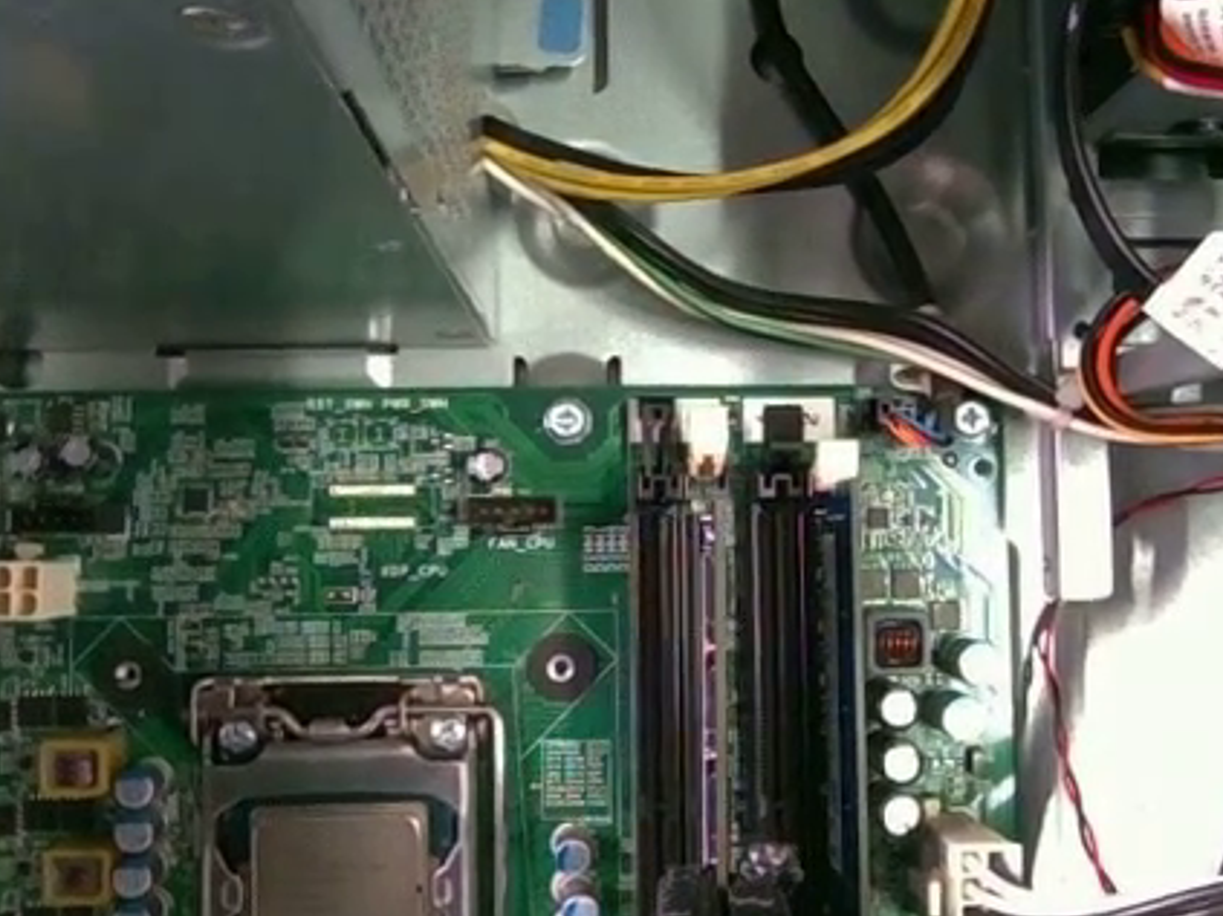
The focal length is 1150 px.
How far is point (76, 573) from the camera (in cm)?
19.8
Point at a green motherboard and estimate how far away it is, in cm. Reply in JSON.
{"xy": [339, 518], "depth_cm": 20.1}
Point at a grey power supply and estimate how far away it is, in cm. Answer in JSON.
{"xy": [21, 140], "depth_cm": 9.7}
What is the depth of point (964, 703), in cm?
19.7
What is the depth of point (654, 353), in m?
0.21
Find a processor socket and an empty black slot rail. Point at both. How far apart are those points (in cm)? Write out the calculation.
Processor socket: at (342, 871), depth ≈ 19.3 cm
Empty black slot rail: at (669, 686), depth ≈ 20.0 cm
Offset in the image plane ≈ 6.3 cm
Depth offset = 20.0 - 19.3 = 0.7 cm
Total distance = √(offset in the image plane² + depth offset²) = √(6.3² + 0.7²) = 6.3 cm
